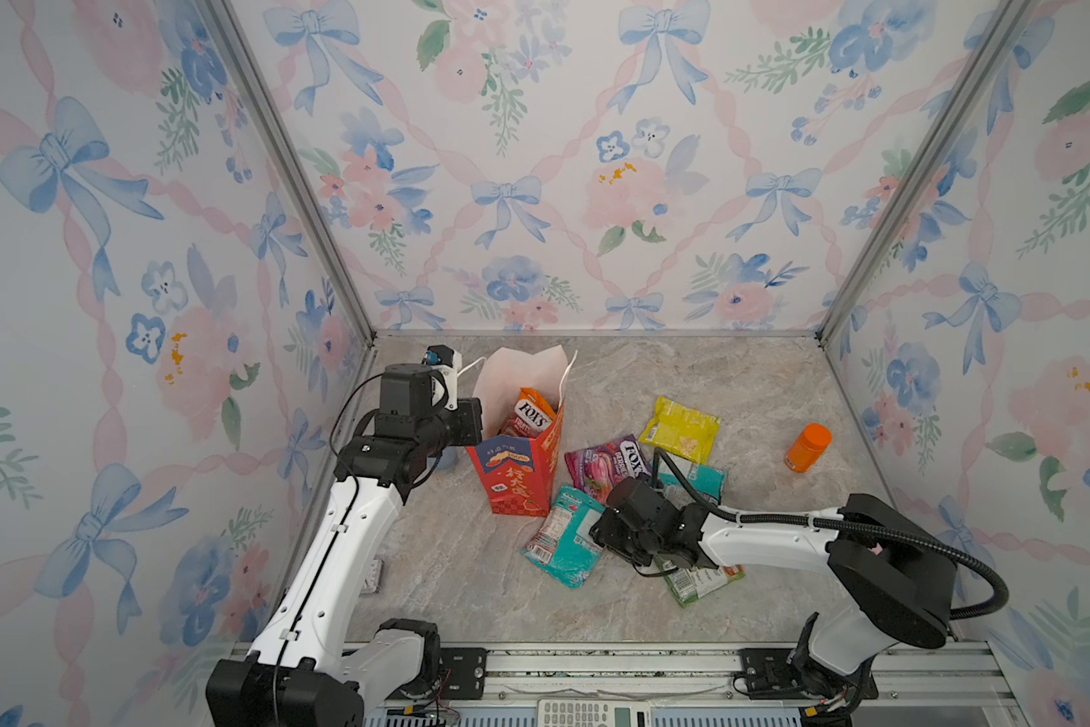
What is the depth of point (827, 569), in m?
0.498
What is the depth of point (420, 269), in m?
1.118
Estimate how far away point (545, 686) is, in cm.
74.8
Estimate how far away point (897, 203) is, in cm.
96.5
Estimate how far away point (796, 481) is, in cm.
97.3
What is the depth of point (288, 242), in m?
0.931
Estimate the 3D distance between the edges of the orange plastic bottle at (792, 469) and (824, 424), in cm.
10.9
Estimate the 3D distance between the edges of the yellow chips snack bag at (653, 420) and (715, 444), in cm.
13.9
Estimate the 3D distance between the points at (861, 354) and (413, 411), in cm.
103.7
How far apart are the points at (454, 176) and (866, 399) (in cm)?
102.5
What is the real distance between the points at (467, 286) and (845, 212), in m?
0.852
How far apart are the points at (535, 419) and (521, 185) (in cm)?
47.9
